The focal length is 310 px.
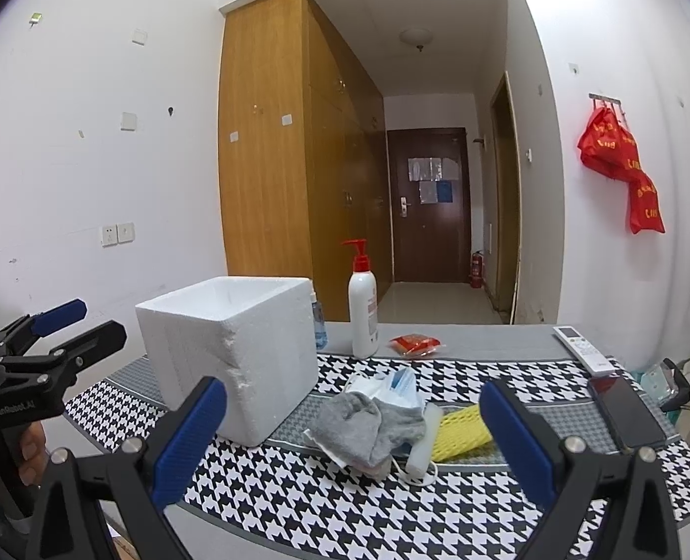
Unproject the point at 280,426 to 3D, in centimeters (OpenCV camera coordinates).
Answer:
(-8.2, 18.3, 34.6)

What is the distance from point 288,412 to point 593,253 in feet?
4.75

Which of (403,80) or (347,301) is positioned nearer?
(347,301)

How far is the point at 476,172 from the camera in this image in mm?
3491

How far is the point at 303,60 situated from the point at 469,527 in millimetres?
1944

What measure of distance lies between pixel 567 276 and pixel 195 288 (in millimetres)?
1444

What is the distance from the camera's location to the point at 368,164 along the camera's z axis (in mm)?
2857

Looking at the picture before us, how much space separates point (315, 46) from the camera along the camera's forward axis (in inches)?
60.21

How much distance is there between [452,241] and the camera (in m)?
3.79

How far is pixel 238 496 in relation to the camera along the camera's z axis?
0.23 metres

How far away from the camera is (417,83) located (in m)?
3.13

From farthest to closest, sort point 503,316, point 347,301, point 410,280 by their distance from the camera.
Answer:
point 410,280, point 503,316, point 347,301

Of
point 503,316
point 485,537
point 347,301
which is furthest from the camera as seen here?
point 503,316

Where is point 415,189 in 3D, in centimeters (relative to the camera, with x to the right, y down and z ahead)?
(91.4, -117.9, 379.1)

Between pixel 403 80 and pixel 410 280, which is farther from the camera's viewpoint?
pixel 410 280

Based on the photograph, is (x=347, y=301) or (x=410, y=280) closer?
(x=347, y=301)

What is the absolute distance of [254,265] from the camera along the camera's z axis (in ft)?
5.79

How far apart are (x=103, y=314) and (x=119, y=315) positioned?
88 mm

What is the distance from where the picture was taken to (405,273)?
13.360 feet

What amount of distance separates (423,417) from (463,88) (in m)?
4.12

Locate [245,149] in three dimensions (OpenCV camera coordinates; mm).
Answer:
(-581, -770, 1609)

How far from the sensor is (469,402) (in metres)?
0.36

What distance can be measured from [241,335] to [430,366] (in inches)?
12.19
